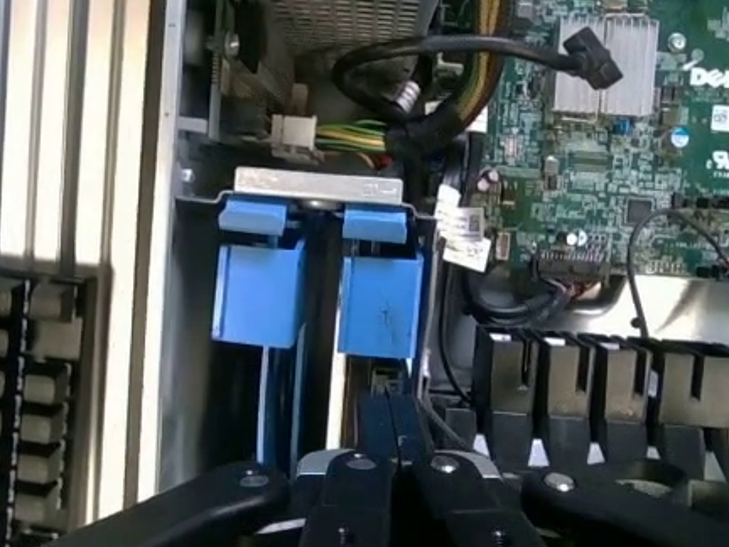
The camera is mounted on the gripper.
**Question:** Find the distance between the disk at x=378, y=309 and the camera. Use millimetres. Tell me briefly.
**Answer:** The depth is 177 millimetres.

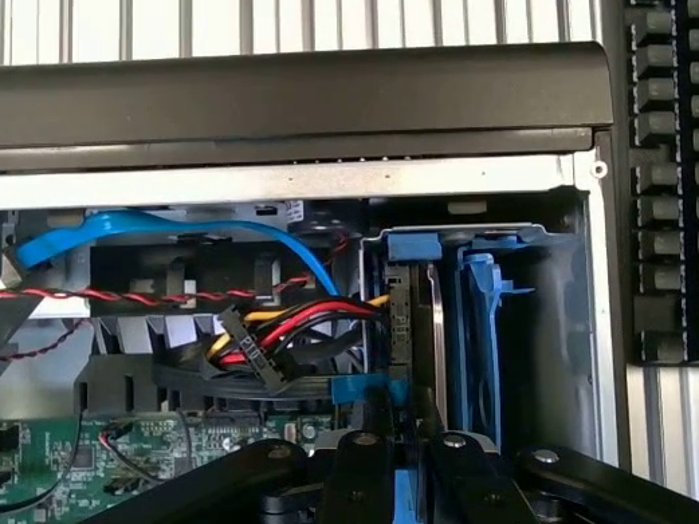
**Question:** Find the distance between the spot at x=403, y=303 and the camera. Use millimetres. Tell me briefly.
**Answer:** The depth is 172 millimetres.

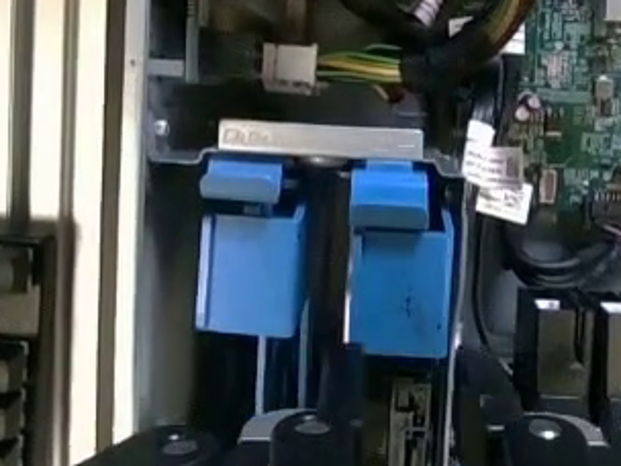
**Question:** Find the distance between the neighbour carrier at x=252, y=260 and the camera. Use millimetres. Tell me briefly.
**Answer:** The depth is 178 millimetres.

